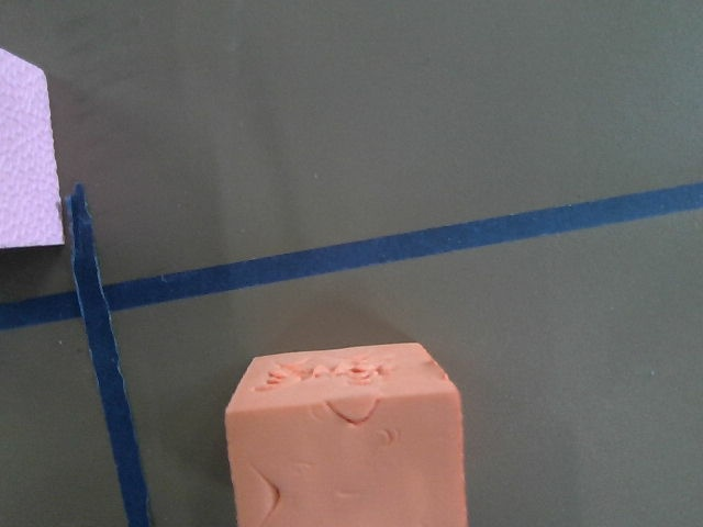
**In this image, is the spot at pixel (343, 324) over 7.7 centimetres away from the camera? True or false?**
True.

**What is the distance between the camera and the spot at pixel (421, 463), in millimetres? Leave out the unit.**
135

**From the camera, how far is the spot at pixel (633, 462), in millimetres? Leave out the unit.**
203

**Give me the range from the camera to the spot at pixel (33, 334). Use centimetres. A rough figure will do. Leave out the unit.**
18

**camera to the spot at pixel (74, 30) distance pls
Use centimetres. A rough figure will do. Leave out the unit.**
18

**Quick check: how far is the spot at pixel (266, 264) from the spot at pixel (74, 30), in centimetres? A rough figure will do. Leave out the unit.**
11

